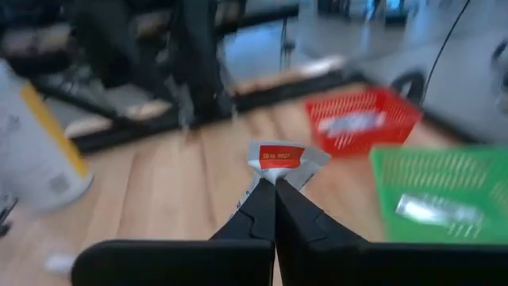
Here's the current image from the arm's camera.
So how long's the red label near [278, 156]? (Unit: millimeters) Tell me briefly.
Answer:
The longest side of the red label near [278, 156] is approximately 18 millimeters.
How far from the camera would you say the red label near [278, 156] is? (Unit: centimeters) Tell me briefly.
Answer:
Relative to the camera, the red label near [278, 156] sits at a depth of 11.0 centimeters.
